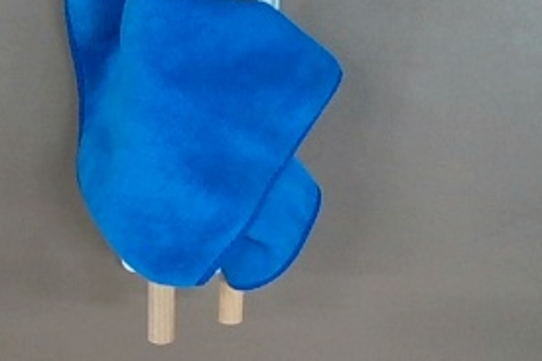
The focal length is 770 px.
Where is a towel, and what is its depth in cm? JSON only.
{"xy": [202, 89], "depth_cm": 38.3}
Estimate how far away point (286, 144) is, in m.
0.418
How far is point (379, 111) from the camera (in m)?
0.525
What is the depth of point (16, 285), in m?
0.548
